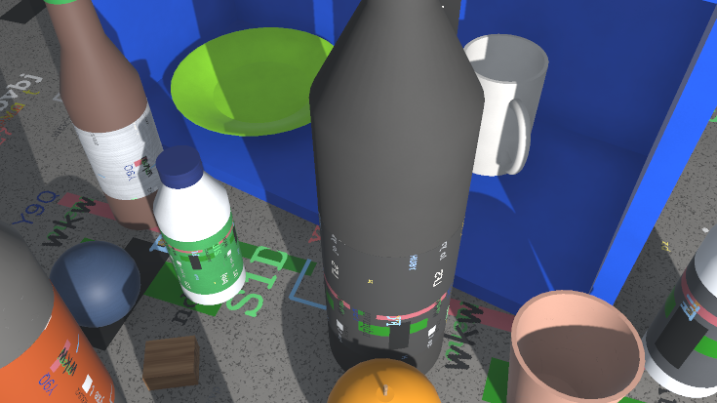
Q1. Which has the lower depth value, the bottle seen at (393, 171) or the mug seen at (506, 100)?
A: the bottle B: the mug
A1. A: the bottle

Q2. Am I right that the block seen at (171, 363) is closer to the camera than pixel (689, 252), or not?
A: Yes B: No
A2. A: Yes

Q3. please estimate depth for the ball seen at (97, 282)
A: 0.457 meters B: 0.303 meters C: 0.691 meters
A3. A: 0.457 meters

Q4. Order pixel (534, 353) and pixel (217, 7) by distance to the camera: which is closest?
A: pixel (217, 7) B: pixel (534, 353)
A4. B: pixel (534, 353)

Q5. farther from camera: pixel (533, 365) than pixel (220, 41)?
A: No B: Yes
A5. A: No

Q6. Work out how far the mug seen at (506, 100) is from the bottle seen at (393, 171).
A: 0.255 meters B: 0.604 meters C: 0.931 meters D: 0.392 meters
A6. A: 0.255 meters

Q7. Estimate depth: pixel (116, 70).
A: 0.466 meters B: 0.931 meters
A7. A: 0.466 meters

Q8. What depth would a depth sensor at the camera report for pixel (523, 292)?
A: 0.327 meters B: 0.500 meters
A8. B: 0.500 meters

